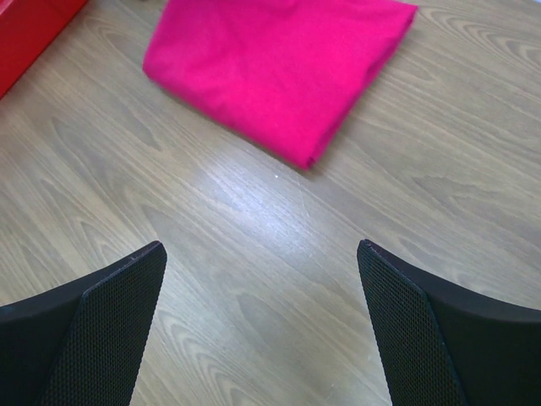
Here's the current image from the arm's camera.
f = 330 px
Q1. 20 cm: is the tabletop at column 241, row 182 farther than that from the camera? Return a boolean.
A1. True

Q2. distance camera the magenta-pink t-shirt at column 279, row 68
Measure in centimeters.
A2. Approximately 38.7 cm.

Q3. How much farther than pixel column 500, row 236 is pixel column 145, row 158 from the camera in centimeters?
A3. Approximately 11.3 cm.

